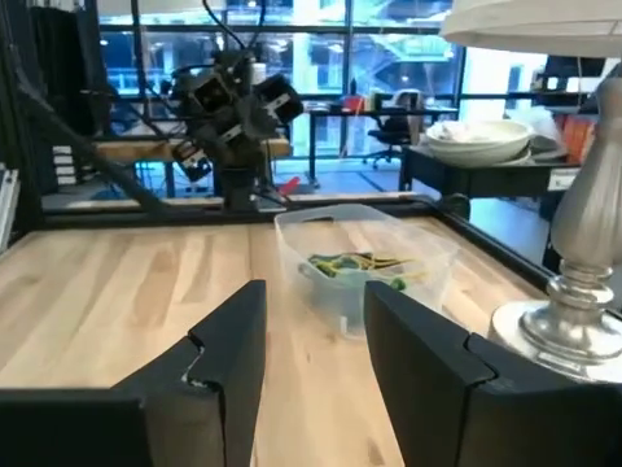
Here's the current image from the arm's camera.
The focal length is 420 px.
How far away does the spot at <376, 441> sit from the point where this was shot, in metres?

0.306m

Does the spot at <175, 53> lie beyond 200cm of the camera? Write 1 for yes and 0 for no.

1

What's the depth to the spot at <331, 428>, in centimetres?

31.6cm

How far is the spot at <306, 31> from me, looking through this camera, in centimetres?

454.9cm

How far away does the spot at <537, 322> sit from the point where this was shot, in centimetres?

38.0cm

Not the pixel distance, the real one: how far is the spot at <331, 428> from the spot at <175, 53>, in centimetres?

466.7cm

